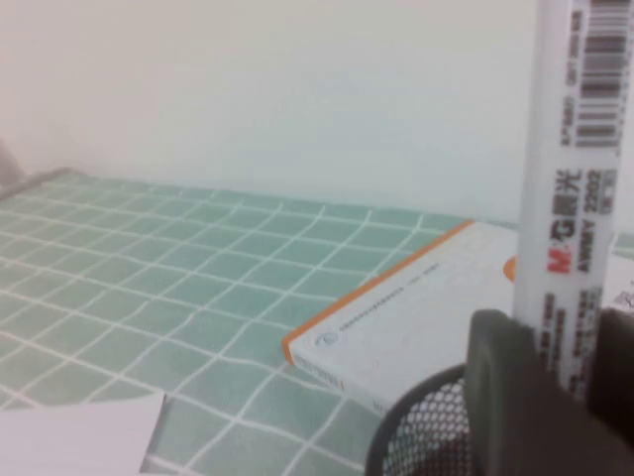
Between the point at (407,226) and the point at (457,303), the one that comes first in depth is the point at (457,303).
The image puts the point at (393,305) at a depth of 39.7 cm.
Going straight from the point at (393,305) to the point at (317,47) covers 23.4 cm.
